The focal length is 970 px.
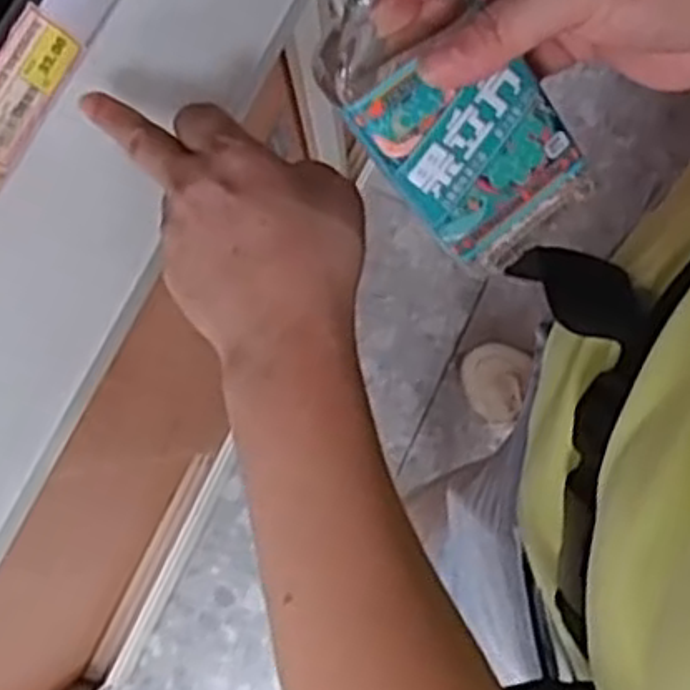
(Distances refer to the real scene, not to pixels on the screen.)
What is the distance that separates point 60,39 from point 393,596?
31.2 centimetres

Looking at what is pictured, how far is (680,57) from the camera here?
327 mm

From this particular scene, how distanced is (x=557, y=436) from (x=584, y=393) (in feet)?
0.072

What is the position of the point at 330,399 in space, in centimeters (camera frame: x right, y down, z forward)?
(-0.4, 1.8, 33.7)

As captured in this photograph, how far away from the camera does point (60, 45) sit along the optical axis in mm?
470

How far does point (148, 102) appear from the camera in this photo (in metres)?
0.490

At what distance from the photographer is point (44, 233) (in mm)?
495

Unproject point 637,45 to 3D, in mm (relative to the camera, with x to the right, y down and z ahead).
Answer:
(103, -105, 322)

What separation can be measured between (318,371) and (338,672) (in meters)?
0.097

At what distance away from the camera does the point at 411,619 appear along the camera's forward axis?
0.312 meters

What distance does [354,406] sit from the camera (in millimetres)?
340

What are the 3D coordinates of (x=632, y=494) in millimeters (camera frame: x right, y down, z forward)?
(86, 44, 289)

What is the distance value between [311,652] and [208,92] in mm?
298

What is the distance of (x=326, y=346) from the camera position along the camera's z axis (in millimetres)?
351

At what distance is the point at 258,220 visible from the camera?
0.371 meters

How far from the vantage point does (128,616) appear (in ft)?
3.474

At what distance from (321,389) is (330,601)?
69 mm
